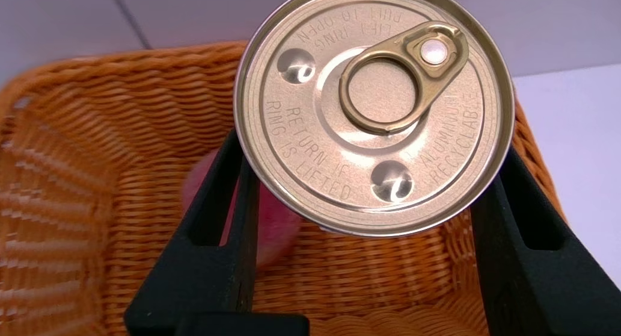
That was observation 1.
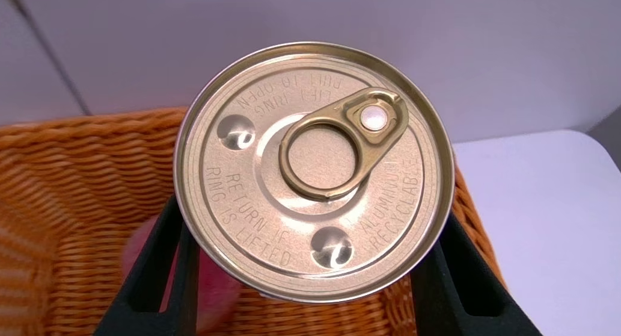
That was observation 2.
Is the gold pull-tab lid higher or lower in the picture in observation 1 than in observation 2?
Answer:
higher
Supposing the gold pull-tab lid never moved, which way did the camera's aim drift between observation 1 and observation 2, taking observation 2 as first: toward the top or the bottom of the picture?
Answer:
the bottom
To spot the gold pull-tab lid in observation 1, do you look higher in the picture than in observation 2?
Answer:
yes
